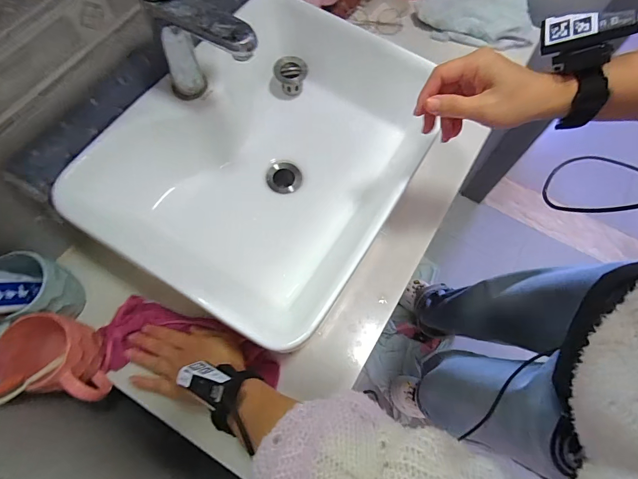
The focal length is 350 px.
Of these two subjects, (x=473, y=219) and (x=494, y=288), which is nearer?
(x=494, y=288)

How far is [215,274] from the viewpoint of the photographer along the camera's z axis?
1.695 ft

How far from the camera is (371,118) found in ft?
1.998

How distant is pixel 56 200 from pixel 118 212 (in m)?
0.069

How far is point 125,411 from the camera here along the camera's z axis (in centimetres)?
52.6

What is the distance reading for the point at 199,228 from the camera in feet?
1.796

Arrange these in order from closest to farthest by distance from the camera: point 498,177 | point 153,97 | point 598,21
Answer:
point 598,21, point 153,97, point 498,177

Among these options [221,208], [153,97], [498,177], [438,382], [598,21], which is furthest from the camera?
[498,177]

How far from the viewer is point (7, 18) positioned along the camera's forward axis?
0.350 m

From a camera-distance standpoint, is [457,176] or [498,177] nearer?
[457,176]

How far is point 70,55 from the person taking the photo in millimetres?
414

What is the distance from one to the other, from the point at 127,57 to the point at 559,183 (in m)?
1.416

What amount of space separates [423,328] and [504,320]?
1.328 feet

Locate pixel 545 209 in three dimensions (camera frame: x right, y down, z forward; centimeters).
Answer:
(87.2, -11.3, 132.9)

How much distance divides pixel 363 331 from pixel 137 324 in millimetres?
309

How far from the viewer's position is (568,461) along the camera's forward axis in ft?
1.207

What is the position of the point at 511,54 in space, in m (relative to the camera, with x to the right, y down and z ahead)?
(0.399, -0.382, 0.729)

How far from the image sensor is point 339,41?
0.583 metres

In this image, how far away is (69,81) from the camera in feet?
1.389

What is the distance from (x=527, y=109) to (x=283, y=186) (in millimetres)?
368

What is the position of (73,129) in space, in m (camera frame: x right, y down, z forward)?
(-0.300, -0.134, 0.443)

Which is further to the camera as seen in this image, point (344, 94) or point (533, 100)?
point (344, 94)

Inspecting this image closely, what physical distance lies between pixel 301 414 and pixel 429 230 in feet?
1.279
